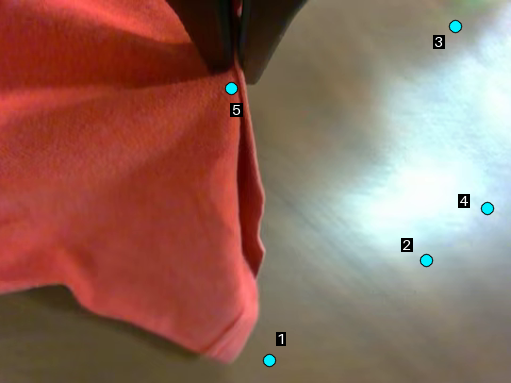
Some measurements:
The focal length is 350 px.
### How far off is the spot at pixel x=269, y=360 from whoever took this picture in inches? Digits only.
7

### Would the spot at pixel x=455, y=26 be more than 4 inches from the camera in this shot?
Yes

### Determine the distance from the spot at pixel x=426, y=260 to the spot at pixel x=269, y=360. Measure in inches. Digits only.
5

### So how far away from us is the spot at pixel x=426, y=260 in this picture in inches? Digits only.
9

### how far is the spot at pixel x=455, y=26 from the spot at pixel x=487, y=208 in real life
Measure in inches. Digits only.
5

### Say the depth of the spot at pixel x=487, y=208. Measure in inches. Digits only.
10

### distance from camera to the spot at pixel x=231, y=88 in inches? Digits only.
6

